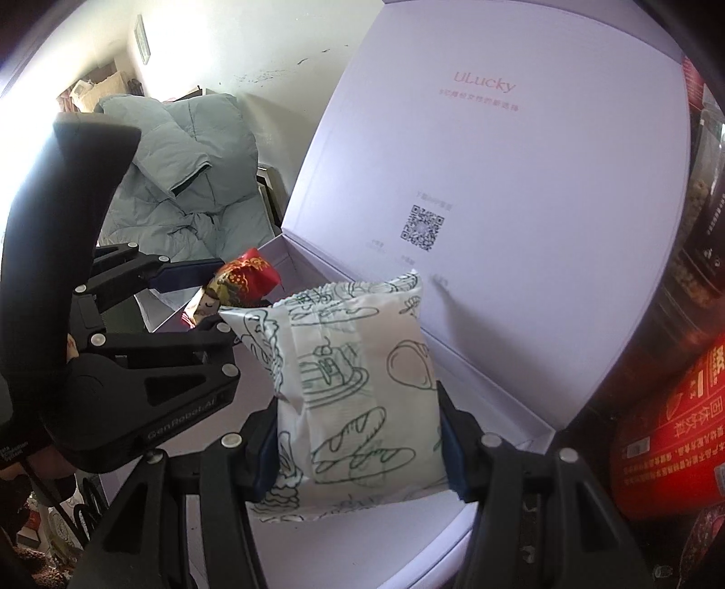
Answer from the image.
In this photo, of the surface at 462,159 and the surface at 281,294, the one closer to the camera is the surface at 462,159.
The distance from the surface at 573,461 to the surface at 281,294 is 8.9 inches.
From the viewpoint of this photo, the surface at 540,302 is 3.9 inches away.
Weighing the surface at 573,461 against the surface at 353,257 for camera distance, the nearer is the surface at 573,461.
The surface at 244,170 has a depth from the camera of 23.4 inches.
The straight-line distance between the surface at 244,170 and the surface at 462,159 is 25.9 inches.
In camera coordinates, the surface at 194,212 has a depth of 22.6 inches.
